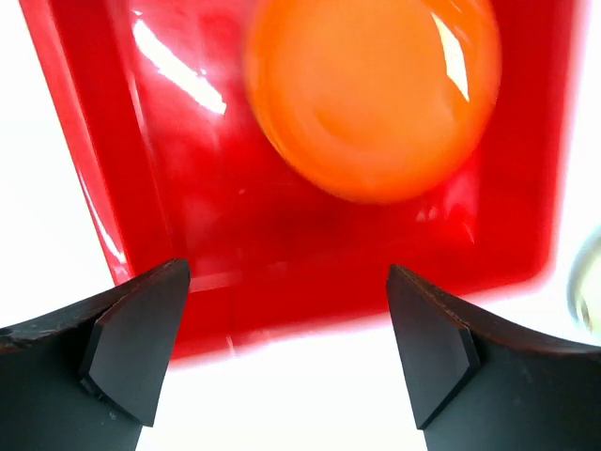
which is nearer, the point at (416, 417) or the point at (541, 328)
The point at (416, 417)
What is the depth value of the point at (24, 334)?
7.3 cm
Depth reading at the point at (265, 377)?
35.3 cm
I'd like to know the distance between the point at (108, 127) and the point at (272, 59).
10.6 cm
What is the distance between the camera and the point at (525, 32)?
22.8 cm
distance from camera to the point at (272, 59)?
22.5 cm
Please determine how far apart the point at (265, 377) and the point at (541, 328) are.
29.6 cm
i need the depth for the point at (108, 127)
21.4 cm
